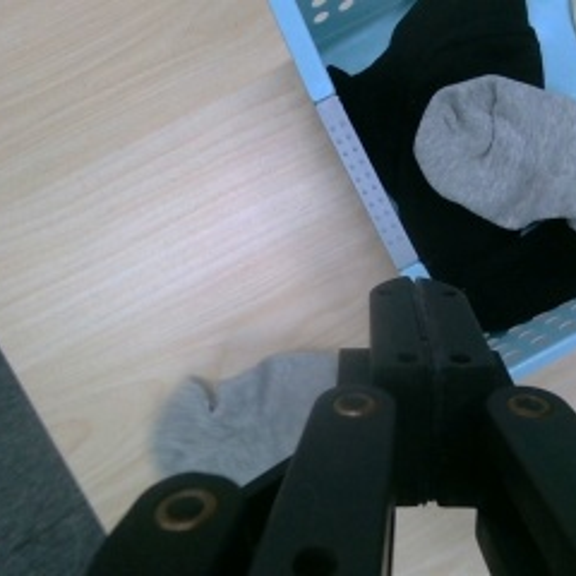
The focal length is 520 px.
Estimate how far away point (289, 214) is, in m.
0.30
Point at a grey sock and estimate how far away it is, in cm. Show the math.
Position in the image: (519, 157)
Edge pixels: (505, 227), (569, 99)
Apparent size = √((569 − 505)² + (227 − 99)²) = 143 px
Real size ≈ 7.8 cm
Depth = focal length × real size / apparent size = 520 × 7.8 / 143 = 28.4 cm
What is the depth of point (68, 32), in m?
0.29
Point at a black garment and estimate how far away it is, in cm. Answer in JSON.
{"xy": [462, 42], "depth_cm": 28.1}
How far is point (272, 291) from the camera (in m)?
0.30
